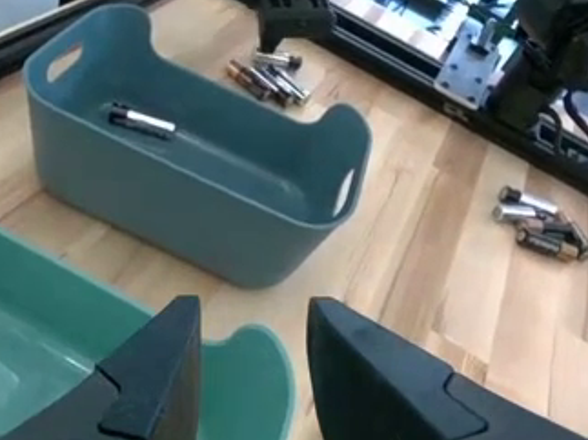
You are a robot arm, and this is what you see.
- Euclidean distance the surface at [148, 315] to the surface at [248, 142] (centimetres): 20.2
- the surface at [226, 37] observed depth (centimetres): 58.8
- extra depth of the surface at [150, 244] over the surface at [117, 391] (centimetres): 29.9
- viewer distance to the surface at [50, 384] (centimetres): 27.6
